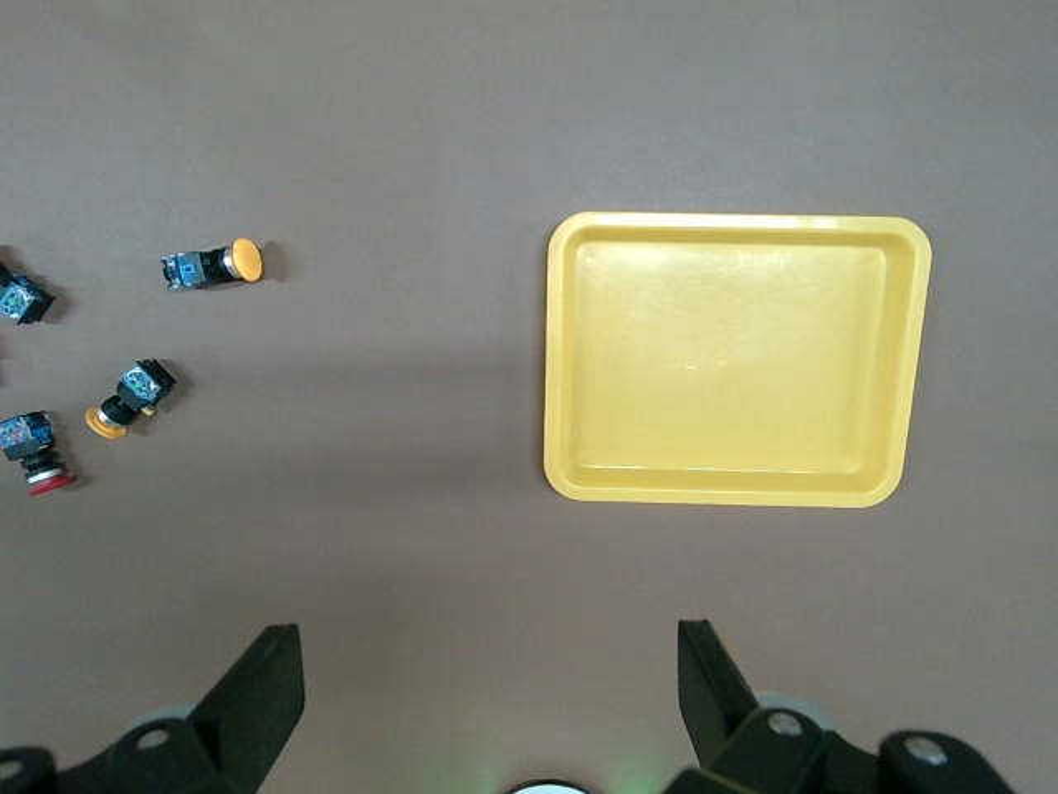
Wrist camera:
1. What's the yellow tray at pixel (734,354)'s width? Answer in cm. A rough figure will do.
34 centimeters
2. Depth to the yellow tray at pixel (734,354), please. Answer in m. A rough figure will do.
0.60 meters
